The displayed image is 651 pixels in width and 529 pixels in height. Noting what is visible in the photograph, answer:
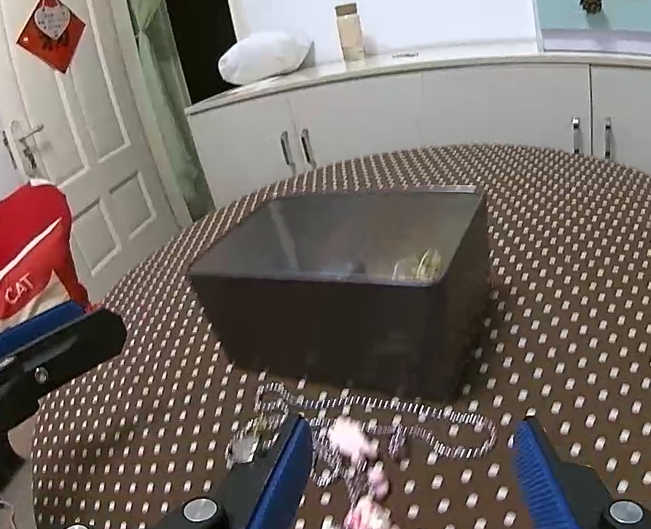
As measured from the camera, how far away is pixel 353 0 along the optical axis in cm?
135.2

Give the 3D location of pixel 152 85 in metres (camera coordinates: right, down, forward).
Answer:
(-0.956, -0.960, 2.164)

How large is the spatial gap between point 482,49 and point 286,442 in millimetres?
1160

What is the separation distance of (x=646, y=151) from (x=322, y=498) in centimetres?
97.3

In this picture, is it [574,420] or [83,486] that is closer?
[574,420]

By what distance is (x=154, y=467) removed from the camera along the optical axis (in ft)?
0.685

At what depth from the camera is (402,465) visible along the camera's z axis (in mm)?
174

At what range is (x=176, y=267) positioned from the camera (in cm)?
41.4

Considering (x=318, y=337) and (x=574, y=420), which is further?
(x=318, y=337)

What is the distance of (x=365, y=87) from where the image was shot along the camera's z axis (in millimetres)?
1033

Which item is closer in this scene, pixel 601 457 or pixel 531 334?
pixel 601 457

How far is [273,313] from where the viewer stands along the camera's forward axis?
214 millimetres

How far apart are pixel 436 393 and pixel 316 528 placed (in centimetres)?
8.2

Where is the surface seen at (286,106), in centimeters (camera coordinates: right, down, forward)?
(-11.5, -42.4, 116.0)

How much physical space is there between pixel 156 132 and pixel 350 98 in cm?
154.5

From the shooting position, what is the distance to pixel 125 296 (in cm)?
39.5

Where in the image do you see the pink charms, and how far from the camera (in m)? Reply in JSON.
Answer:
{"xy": [368, 527], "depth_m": 0.147}

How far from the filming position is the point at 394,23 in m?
1.337
